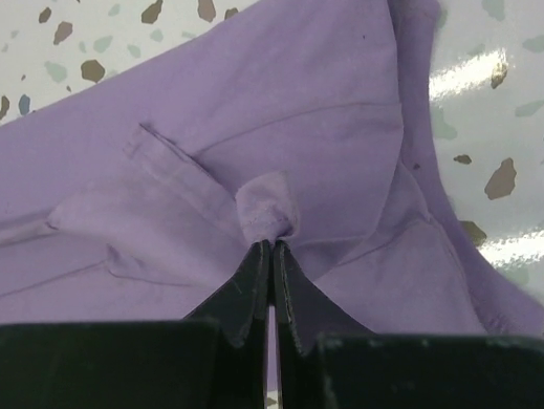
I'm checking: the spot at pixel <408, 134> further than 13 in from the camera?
no
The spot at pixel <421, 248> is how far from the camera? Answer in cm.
22.8 cm
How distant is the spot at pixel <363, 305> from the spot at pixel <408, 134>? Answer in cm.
10.5 cm
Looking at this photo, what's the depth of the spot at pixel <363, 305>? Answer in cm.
25.1 cm
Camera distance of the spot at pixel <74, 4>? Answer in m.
0.289 m
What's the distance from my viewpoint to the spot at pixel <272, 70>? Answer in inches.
9.5 in
